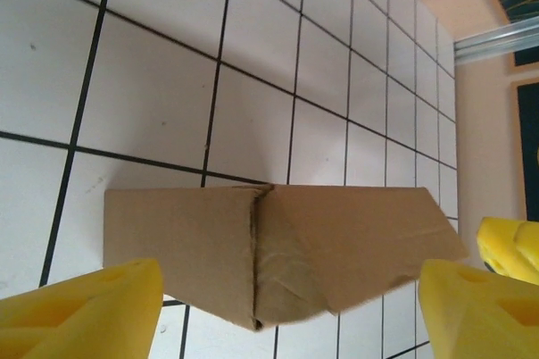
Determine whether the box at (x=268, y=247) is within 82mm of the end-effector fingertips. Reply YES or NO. YES
